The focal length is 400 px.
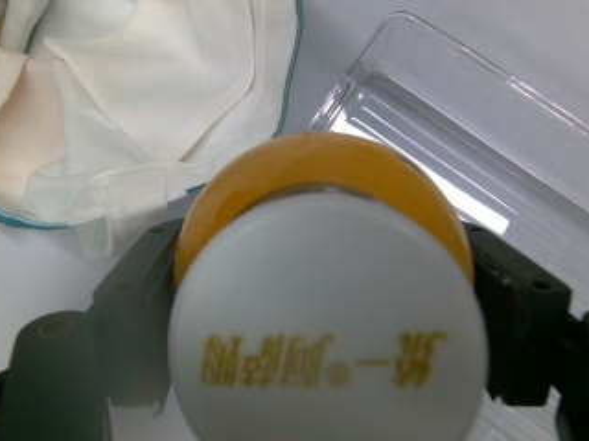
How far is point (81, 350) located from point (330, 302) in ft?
0.127

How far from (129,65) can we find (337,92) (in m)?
0.135

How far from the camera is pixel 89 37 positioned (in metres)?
0.275

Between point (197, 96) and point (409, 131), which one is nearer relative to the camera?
point (197, 96)

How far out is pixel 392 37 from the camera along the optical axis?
275 millimetres

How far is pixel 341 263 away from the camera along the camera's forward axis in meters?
0.061

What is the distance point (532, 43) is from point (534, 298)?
0.267 meters

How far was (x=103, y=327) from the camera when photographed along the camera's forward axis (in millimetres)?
68

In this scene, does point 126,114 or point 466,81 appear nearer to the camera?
point 126,114

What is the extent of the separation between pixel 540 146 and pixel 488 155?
3.3 centimetres

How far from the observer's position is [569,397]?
70 mm

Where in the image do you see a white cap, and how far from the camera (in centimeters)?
(328, 316), 6.1 centimeters

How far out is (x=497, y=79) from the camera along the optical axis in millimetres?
272

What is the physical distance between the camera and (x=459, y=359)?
0.061 meters

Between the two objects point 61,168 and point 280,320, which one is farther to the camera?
point 61,168

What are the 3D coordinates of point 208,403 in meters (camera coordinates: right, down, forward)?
(-0.013, 0.028, 0.061)

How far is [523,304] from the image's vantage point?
0.233 ft

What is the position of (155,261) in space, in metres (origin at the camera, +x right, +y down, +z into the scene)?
(-0.028, 0.008, 0.080)
